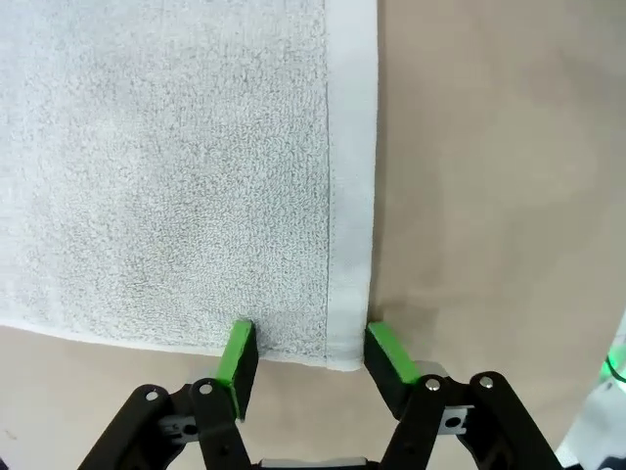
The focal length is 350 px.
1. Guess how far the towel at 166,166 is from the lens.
roughly 12.9 centimetres
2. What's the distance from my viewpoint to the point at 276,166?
roughly 12.7 centimetres
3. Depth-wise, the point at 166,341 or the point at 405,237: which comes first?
the point at 405,237
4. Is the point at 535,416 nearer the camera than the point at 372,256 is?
no
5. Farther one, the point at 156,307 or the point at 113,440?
the point at 156,307
